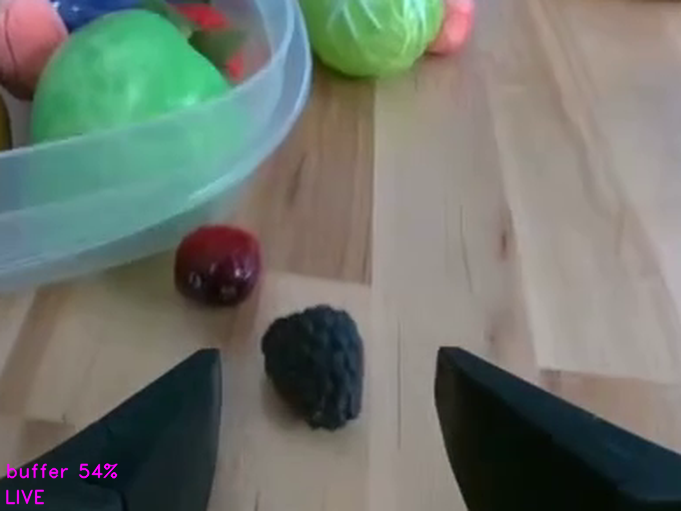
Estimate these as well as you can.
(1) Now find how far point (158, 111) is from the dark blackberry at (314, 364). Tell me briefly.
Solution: Straight-line distance, the dark blackberry at (314, 364) to point (158, 111): 2.5 in.
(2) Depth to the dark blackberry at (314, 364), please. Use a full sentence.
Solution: The distance between the lens and the dark blackberry at (314, 364) is 4.9 in.
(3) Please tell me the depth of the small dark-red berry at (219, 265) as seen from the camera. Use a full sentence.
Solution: Measured from the camera, the small dark-red berry at (219, 265) is 5.4 in away.
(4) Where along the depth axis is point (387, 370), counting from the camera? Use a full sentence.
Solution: Point (387, 370) appears at a camera distance of 5.6 in.
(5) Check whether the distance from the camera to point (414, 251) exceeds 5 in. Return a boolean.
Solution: True
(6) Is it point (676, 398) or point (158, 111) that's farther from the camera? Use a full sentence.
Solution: Out of point (676, 398) and point (158, 111), the one further from the camera is point (676, 398).
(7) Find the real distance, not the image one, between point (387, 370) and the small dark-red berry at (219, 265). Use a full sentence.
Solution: As the crow flies, point (387, 370) to the small dark-red berry at (219, 265) is 1.9 in.
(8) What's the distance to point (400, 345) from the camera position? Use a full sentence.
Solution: Point (400, 345) has a depth from the camera of 5.8 in.
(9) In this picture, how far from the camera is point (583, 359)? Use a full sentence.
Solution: From where the picture was taken, point (583, 359) is about 6.1 in away.
